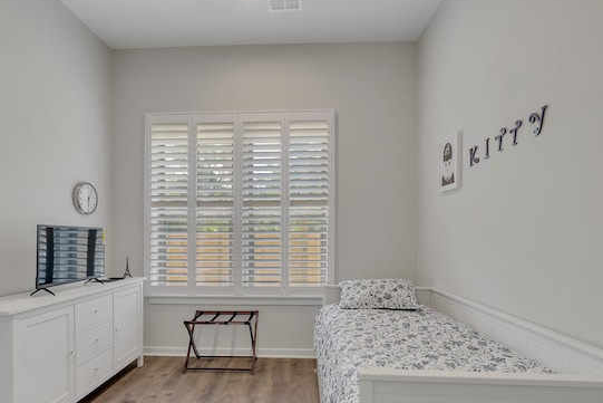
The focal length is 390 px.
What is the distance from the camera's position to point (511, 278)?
6.95 ft

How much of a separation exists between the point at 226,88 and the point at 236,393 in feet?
9.06

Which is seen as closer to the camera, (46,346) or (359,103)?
(46,346)

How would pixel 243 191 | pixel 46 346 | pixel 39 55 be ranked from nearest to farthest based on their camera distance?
pixel 46 346 → pixel 39 55 → pixel 243 191

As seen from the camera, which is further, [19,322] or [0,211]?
[0,211]

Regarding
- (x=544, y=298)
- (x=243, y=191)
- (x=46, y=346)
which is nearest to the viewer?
(x=544, y=298)

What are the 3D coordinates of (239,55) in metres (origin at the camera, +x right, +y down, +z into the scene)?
(-0.62, -1.44, 3.91)

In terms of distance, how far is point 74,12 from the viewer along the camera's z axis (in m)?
3.28

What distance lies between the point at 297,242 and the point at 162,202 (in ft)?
4.58

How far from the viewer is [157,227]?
3.81 meters

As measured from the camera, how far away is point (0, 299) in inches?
89.0

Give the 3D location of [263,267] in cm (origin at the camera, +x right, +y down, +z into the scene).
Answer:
(-37, 64, 376)

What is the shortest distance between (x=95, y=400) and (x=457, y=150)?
10.4 ft

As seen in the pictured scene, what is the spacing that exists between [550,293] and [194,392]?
2470 millimetres

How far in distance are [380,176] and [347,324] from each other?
168cm

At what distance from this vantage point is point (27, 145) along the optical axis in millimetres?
2682

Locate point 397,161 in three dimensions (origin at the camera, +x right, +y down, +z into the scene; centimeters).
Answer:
(92, -38, 384)

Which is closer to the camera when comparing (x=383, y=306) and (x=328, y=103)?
(x=383, y=306)

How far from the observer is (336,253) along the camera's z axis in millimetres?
3781

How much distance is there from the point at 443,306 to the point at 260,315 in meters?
1.69

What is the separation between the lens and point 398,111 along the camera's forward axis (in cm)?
387

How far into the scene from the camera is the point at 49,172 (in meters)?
2.91

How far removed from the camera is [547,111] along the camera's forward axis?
5.95 ft
